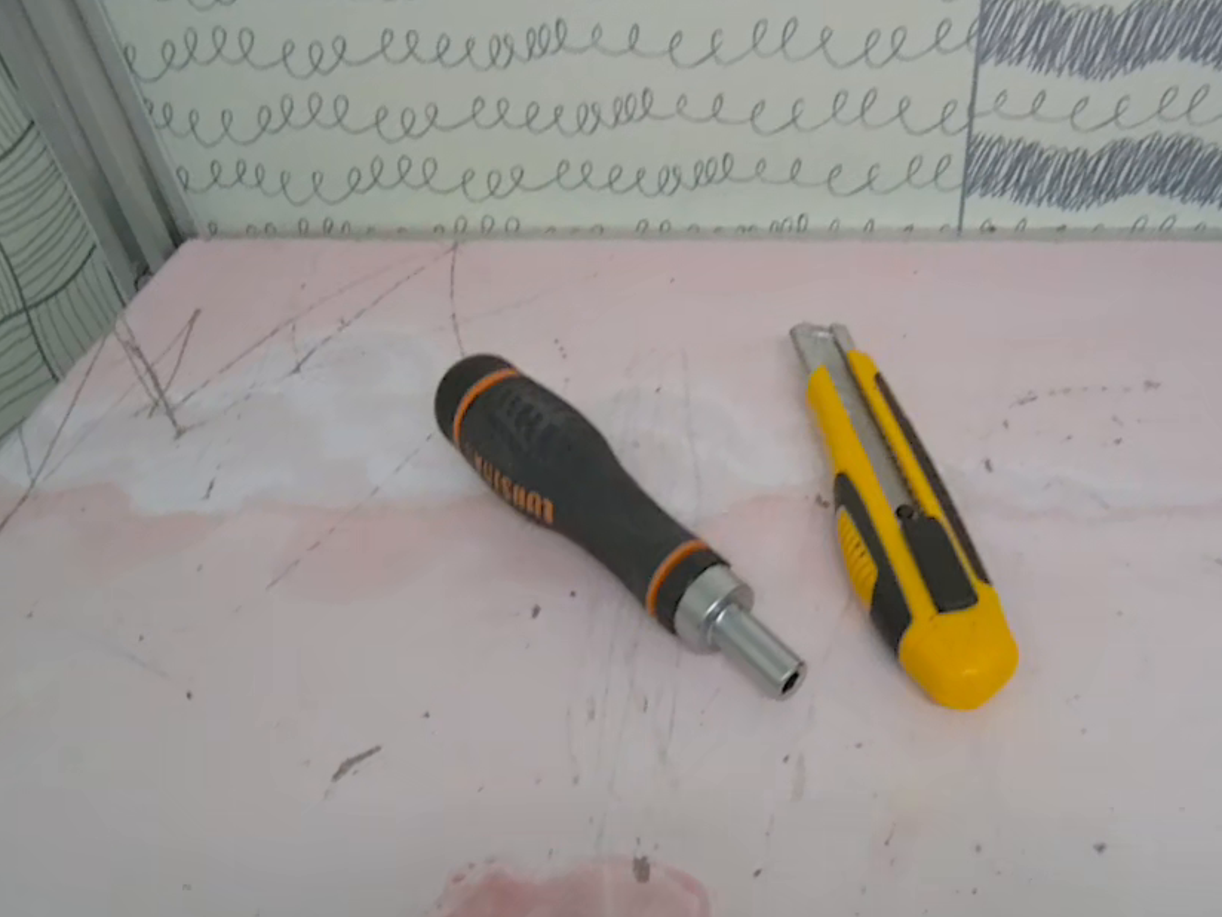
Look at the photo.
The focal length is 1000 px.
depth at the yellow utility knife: 288 mm
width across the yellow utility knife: 35 mm
